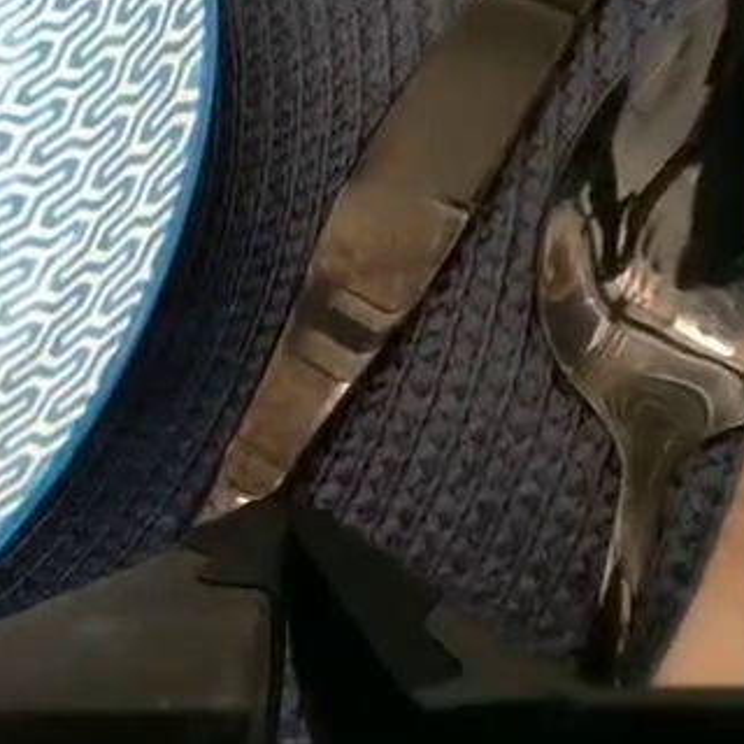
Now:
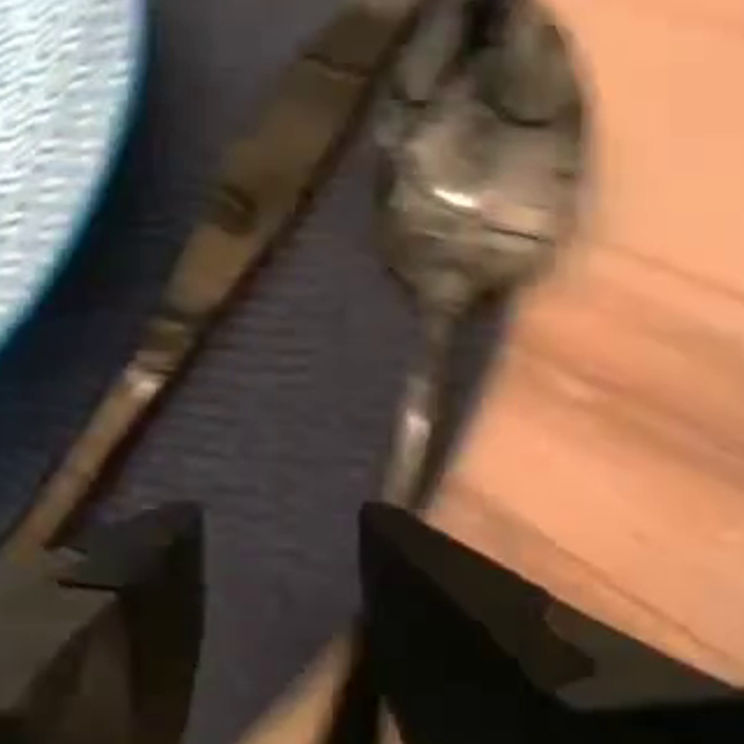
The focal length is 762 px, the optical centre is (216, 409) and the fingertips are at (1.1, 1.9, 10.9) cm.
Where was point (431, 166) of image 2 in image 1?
[633, 285]
